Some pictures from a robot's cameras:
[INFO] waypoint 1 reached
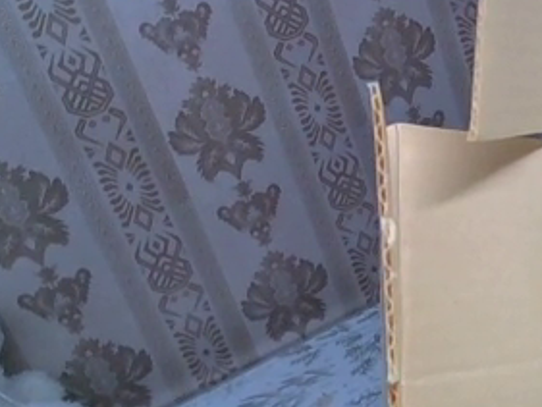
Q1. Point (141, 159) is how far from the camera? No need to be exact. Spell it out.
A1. fifty-two centimetres

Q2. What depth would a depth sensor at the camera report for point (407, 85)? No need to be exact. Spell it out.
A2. fifty-six centimetres

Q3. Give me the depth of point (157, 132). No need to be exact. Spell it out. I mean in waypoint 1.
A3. fifty-two centimetres

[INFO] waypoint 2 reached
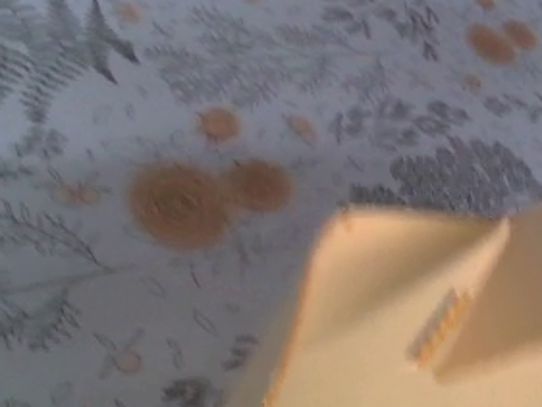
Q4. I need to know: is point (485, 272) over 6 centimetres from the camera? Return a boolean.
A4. true

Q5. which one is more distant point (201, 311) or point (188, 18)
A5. point (188, 18)

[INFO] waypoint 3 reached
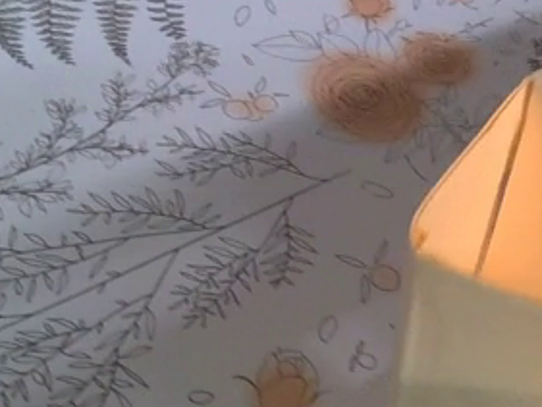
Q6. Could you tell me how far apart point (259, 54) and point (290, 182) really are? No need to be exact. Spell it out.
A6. six centimetres

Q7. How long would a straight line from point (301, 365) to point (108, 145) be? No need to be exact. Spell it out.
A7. nine centimetres

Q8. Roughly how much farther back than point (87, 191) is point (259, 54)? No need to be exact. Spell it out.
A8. five centimetres

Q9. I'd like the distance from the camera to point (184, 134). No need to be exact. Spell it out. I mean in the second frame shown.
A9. thirty-seven centimetres

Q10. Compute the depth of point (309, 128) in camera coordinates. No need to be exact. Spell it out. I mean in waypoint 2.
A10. forty centimetres

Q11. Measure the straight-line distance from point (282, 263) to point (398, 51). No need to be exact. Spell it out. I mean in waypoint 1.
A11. eighteen centimetres

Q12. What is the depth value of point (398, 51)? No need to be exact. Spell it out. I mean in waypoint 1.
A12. fifty-five centimetres

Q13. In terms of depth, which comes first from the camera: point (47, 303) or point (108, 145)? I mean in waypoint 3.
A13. point (47, 303)

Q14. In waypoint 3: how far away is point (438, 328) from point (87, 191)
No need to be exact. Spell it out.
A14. fifteen centimetres

